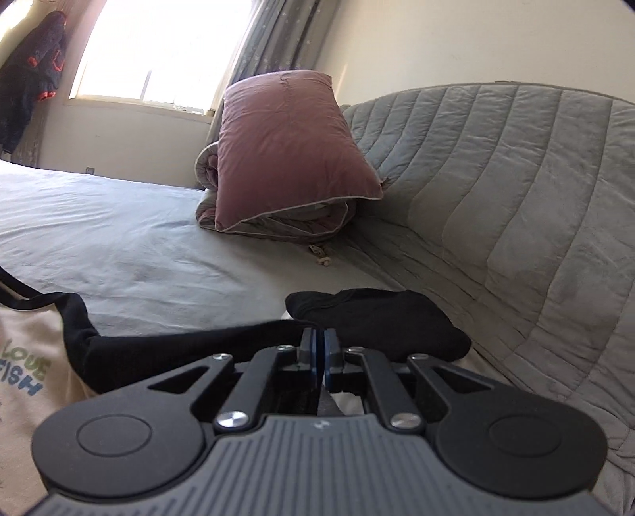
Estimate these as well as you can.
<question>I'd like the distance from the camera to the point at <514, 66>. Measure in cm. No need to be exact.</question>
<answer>58 cm</answer>
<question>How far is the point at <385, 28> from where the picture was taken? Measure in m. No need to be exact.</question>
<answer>1.23 m</answer>
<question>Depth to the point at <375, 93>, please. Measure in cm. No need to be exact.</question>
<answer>126 cm</answer>
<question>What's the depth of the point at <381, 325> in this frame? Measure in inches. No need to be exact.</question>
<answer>11 in</answer>
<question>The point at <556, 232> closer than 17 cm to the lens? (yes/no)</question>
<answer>no</answer>
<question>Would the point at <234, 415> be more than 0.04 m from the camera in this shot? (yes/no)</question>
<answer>yes</answer>
